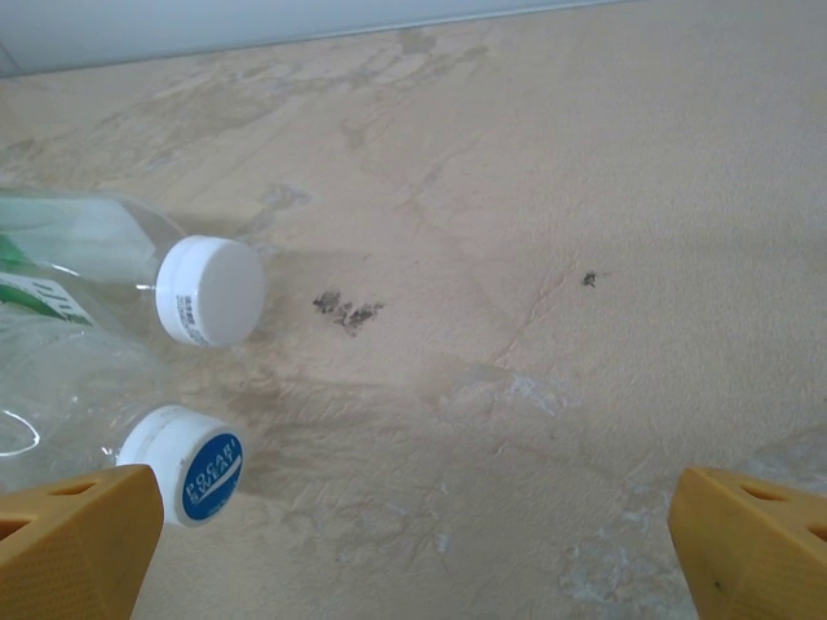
- the bottle @ (91, 258) distance along gripper axis: 104 millimeters
- shift to point the gripper at the bottle @ (91, 258): left: 120 millimeters / up: 4 millimeters
